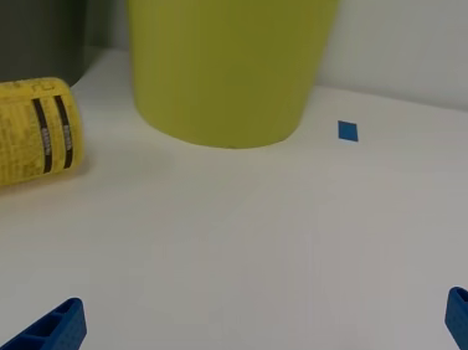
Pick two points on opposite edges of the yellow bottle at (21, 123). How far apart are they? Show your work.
Real span ≈ 6.2 cm
Edge pixels: (16, 82), (28, 179)
Apparent span = √((28 - 16)² + (179 - 82)²) = 98 px
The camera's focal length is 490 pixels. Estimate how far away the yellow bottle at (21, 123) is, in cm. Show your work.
Depth = focal length · real span / apparent span = 490 · 6.2 / 98 = 31.0 cm
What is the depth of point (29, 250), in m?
0.28
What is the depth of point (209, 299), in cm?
26.8
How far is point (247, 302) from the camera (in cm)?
27.1
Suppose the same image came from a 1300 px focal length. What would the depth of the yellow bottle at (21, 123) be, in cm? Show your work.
Depth = focal length · real span / apparent span = 1300 · 6.2 / 98 = 82.2 cm
